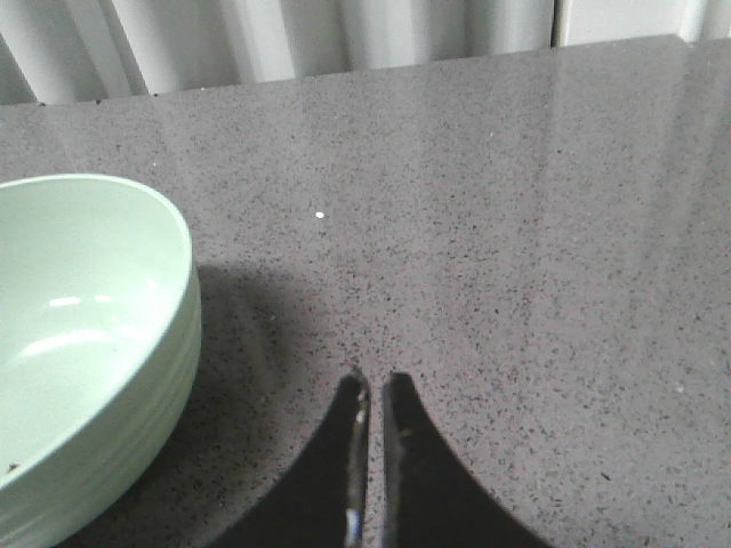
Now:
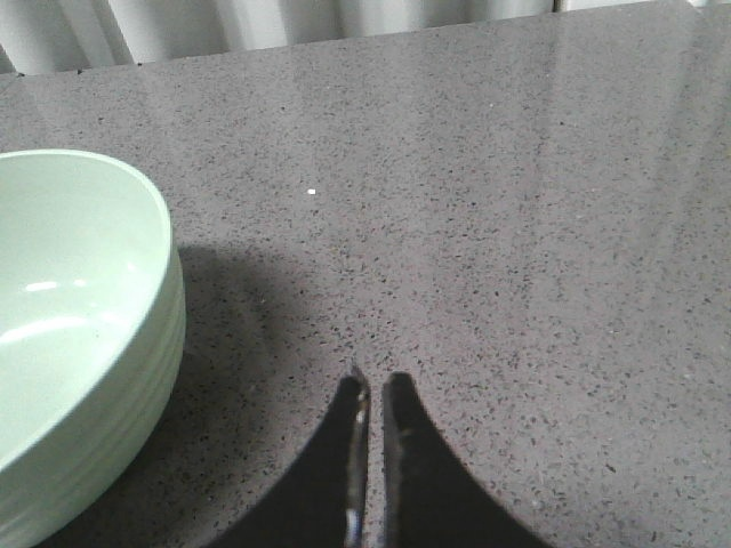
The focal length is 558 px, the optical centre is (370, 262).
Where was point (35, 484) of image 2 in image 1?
[64, 479]
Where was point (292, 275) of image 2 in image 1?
[301, 293]
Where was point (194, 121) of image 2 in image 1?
[208, 148]
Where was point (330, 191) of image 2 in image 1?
[337, 214]
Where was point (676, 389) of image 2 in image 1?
[668, 402]
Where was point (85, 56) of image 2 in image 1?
[103, 87]
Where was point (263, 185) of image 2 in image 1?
[273, 209]
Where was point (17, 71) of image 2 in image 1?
[39, 101]
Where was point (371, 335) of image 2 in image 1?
[376, 350]
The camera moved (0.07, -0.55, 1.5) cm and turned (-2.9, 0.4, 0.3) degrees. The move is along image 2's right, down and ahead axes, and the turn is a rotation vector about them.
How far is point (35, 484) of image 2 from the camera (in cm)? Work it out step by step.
In image 1: (64, 479)
Lens distortion: small
With the camera's turn undone = (64, 479) rotated by (2.9, -0.4, -0.3) degrees = (66, 449)
Parallax in y = 449 - 484 = -35 px
Pixels from centre = 449 - 262 = 187 px
Depth = (focal length × move down - pixels from centre × move ahead) / parallax = (558 × (-0.55) - 187 × 1.5) / (-35) = (-306.9 - 280.5) / (-35) = -587.4 / (-35) = 16.8 cm
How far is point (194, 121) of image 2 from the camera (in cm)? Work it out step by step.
In image 1: (208, 148)
Lens distortion: small
With the camera's turn undone = (208, 148) rotated by (2.9, -0.4, -0.3) degrees = (201, 119)
Parallax in x = 201 - 194 = 7 px, too small to triangulate
Depth by eye ≈ 47.6 cm
